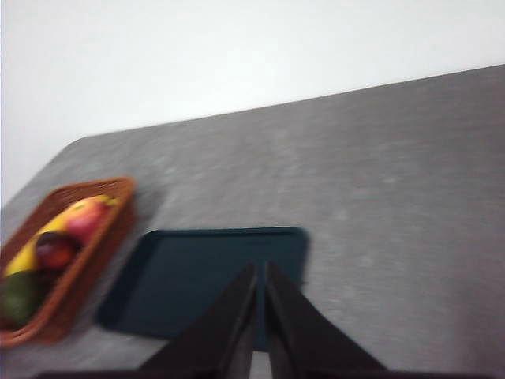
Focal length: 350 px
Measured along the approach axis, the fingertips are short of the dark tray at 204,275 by 0.281 metres.
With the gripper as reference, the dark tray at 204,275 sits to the left.
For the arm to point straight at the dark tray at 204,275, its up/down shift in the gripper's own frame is 0.198 metres down.
